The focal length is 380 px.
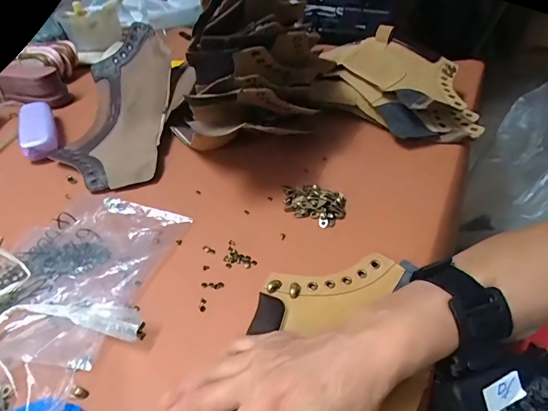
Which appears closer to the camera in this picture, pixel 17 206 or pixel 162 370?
pixel 162 370

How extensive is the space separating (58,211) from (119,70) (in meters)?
0.272

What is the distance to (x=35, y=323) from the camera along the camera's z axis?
0.320 metres

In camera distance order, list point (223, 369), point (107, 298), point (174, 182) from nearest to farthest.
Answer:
point (223, 369), point (107, 298), point (174, 182)

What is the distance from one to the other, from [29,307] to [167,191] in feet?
0.624

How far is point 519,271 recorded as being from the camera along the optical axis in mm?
242

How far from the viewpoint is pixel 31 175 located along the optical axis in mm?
490

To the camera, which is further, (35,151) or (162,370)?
(35,151)

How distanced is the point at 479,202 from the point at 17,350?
0.779m

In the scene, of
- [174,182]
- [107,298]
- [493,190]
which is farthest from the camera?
[493,190]

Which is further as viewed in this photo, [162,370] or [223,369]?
[162,370]

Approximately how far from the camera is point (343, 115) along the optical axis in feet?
1.740

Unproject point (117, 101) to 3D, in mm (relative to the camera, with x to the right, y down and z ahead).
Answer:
(-242, -161, 578)

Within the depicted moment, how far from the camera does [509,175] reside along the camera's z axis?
0.732 meters

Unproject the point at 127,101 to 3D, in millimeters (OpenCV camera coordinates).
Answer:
(-225, -160, 574)

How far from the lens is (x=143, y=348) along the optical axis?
31.0 cm

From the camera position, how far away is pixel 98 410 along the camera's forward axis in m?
0.276

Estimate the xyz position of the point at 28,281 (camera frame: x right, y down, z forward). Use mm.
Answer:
(-237, 74, 361)

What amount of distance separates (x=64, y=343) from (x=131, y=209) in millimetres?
161

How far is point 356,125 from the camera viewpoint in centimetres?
53.0

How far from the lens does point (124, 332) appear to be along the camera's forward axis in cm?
30.1

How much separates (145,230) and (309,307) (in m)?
0.196

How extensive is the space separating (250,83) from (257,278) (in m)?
0.195
